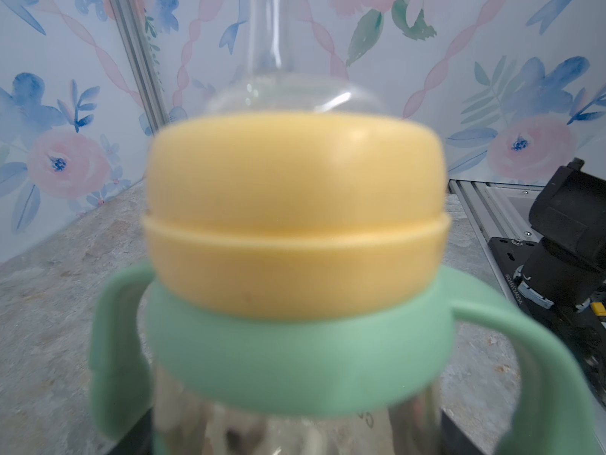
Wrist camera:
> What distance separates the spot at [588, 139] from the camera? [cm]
47.0 cm
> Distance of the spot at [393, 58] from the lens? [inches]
18.9 in
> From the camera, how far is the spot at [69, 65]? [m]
0.467 m
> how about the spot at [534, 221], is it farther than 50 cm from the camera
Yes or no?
no
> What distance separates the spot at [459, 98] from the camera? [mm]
484 mm
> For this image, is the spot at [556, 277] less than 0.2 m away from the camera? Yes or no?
no
